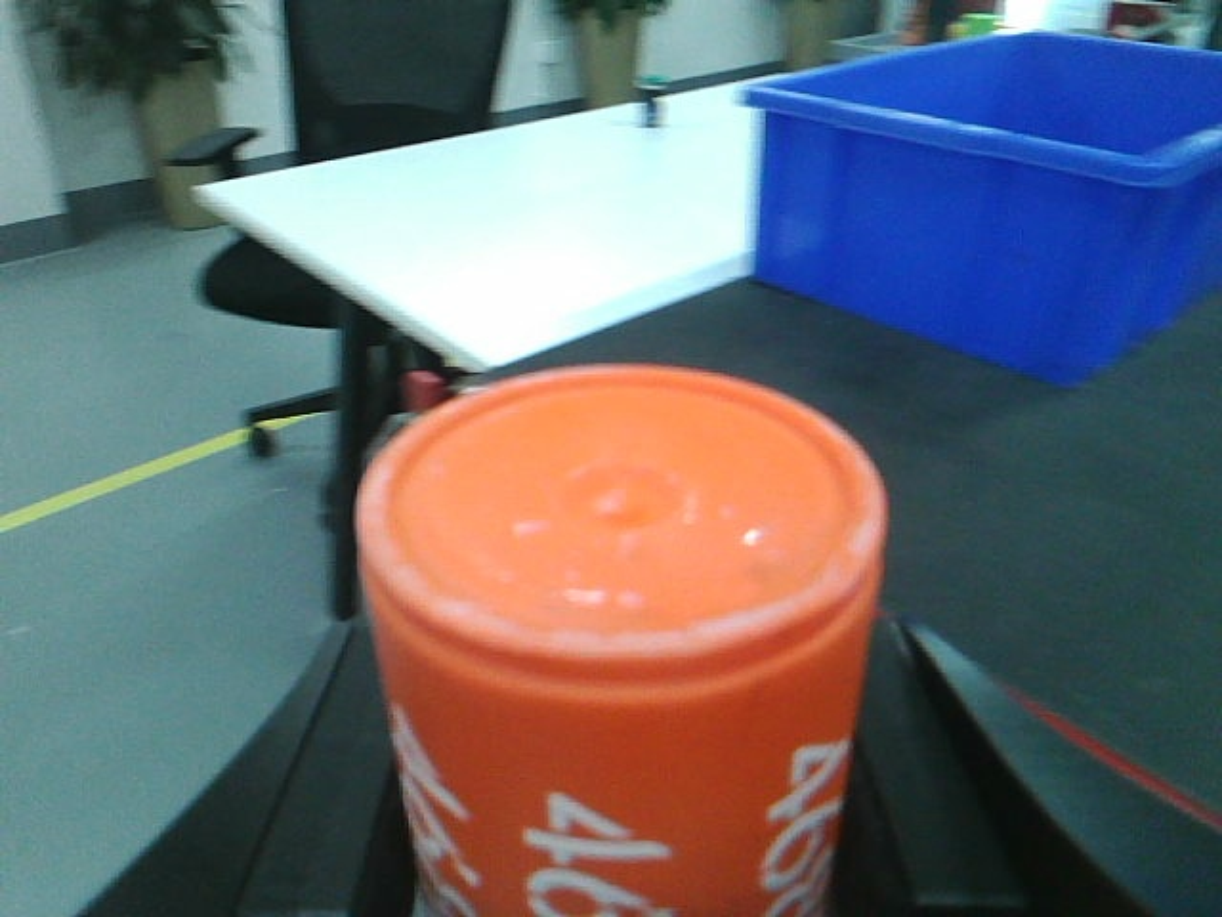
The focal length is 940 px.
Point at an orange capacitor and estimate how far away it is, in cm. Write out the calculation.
Pixel: (621, 614)
Endpoints: (373, 640), (869, 640)
Span in the image = 869 - 373 = 496 px
True span ≈ 4.1 cm
Depth = focal length × true span / span in the image = 940 × 4.1 / 496 = 7.8 cm
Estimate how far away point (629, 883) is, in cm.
7.6
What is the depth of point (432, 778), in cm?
7.8
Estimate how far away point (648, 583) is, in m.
0.074
